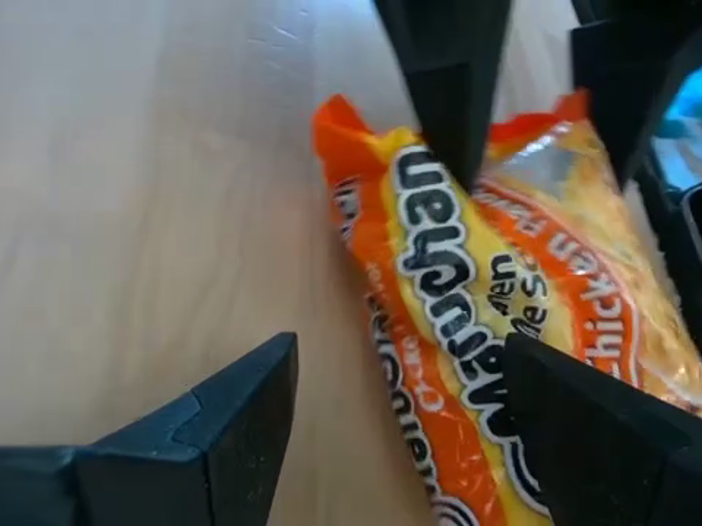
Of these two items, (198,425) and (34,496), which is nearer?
(34,496)

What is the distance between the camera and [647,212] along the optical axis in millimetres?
252

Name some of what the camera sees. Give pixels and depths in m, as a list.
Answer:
- packet (497, 322): 0.116 m

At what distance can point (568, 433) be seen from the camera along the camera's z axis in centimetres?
7.8

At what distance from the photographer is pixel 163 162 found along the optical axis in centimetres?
12.3

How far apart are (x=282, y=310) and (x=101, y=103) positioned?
71 mm

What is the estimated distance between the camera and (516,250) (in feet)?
0.412

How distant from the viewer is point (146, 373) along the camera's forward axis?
101 millimetres

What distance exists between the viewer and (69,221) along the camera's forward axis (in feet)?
0.348

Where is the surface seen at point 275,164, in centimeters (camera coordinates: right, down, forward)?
(-2.2, -2.9, 14.1)

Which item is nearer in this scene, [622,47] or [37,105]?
[37,105]

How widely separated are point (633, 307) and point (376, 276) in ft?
0.230

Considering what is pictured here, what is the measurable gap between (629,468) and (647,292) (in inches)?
3.38

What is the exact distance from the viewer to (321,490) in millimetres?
109

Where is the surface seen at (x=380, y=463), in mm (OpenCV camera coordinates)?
(8, 51, 119)

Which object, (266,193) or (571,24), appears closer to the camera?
(266,193)

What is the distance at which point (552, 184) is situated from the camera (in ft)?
0.467

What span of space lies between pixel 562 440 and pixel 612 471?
0.52 inches
